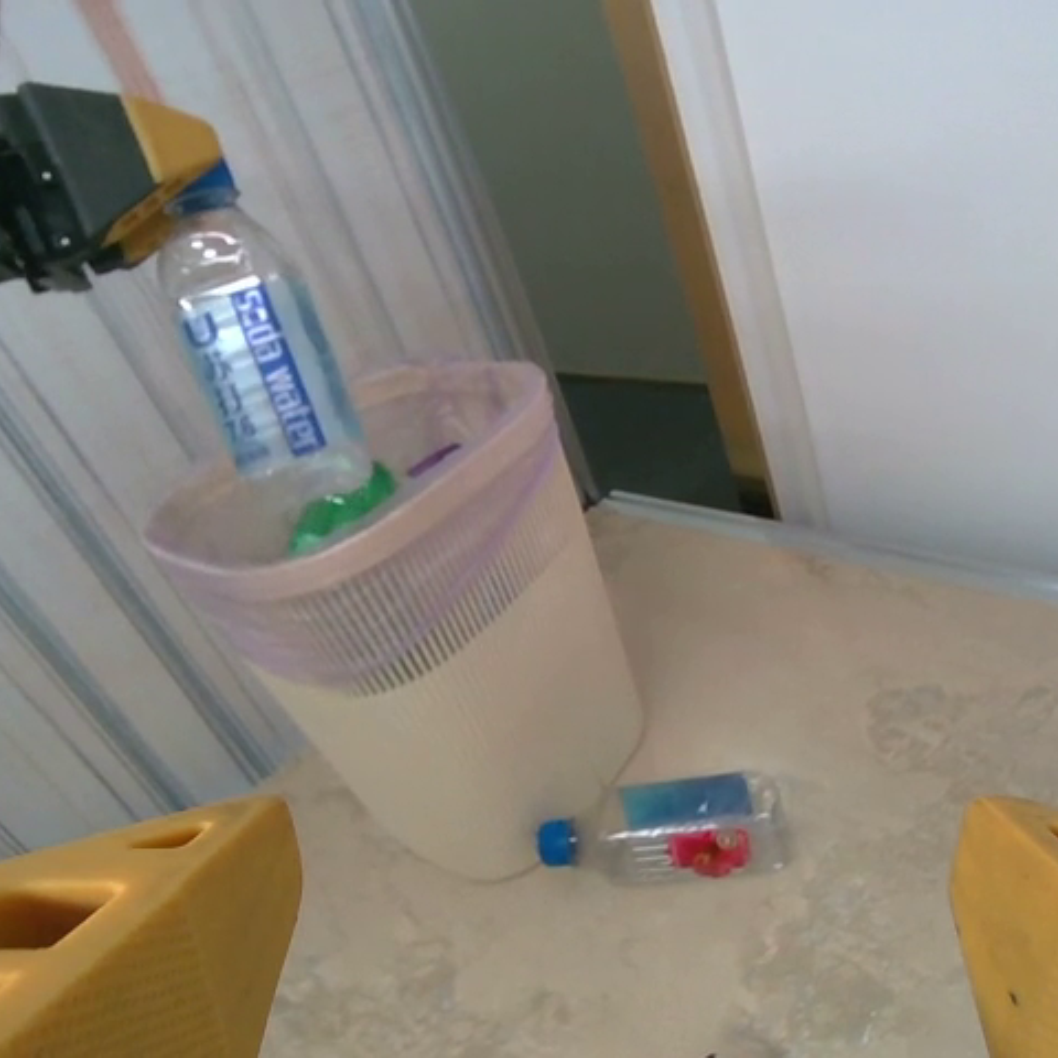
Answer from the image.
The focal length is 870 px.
Would the bottle at [708, 825] get closer to the centre if the camera's view shifted left?
Answer: no
Swinging the camera left or right would put the blue cap at [214, 188] farther from the centre of view. Which is it?
Answer: right
Which side of the blue cap at [214, 188] would I tap, left or right as seen in the image, to move it closer to the bottle at [708, 825]?
Answer: left
If your eyes travel up the frame, which of the blue cap at [214, 188] or the bottle at [708, 825] is the final one they meet?
Answer: the blue cap
A rope from the camera is just long enough to reach the blue cap at [214, 188]. Would it reach the bottle at [708, 825] too?
Answer: no
